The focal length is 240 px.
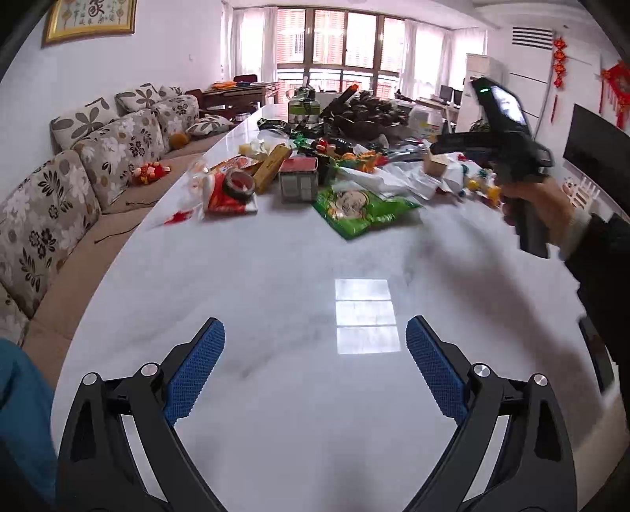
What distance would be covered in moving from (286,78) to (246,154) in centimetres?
452.0

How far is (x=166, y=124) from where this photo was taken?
1.50m

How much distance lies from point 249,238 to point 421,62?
16.882 ft

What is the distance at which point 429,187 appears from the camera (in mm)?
359

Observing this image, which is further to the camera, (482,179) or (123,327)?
(482,179)

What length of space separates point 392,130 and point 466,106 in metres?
3.46

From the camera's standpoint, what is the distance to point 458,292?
9.06 inches

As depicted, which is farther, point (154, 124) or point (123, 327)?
point (154, 124)

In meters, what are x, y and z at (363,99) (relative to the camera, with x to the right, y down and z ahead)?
(0.129, -0.431, 0.562)

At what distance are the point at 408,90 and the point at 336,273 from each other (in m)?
4.96

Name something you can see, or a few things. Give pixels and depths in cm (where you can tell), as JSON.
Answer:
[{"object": "green snack bag", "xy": [362, 205], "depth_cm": 31.2}, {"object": "red wrapper", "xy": [221, 197], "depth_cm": 30.7}, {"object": "floral sofa", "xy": [99, 158]}, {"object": "tape roll", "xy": [238, 185], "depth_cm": 32.2}, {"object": "white marble table", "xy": [276, 276], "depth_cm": 23.8}]

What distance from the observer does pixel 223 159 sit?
476 mm

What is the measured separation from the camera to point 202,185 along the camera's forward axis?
300mm

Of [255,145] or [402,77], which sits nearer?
[255,145]

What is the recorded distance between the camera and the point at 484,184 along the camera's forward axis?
393mm

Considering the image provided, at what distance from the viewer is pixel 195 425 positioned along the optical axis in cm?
12.6

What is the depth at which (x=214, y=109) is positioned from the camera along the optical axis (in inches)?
91.10

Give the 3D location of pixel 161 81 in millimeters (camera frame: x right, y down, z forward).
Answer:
(-1477, -1655, 1489)
